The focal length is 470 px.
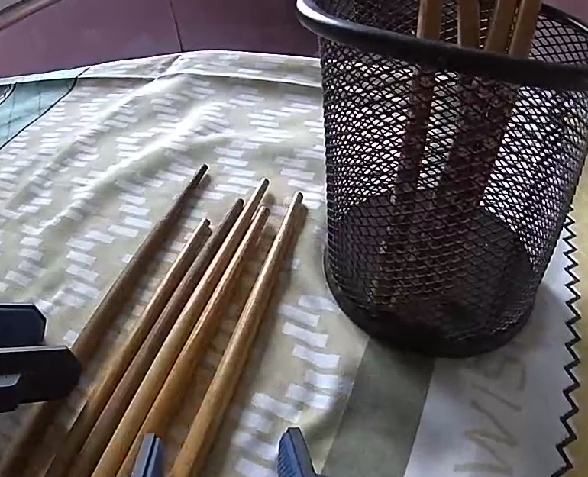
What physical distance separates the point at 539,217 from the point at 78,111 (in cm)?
30.5

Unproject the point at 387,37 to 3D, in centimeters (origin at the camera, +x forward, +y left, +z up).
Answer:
(8.8, -2.0, 4.1)

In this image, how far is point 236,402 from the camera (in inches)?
5.33

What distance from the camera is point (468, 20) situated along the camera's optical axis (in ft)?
0.446

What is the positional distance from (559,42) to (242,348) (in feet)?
0.476

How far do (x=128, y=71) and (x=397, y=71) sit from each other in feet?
0.973

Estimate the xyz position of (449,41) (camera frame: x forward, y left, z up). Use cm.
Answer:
(15.2, -5.7, 7.2)

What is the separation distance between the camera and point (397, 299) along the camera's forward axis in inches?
5.55

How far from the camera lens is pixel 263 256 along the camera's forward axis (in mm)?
181

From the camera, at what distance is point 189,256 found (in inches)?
7.13

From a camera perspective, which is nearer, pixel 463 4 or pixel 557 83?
pixel 557 83

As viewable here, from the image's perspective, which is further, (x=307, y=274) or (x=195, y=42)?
(x=195, y=42)

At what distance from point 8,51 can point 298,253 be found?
2.522ft

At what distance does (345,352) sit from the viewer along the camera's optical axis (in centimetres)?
14.7

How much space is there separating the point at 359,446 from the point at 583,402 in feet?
0.261

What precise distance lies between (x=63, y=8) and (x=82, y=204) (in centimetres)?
77.7

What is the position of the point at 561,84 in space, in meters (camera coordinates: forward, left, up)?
(0.080, -0.054, 0.033)

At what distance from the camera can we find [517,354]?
0.473 ft

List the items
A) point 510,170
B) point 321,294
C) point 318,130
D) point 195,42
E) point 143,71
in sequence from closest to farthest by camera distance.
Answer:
point 510,170
point 321,294
point 318,130
point 143,71
point 195,42

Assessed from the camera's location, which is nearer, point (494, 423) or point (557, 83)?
point (557, 83)

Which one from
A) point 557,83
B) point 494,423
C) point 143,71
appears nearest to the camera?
point 557,83

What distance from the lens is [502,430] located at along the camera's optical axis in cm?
12.3

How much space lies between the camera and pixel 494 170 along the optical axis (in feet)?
0.334
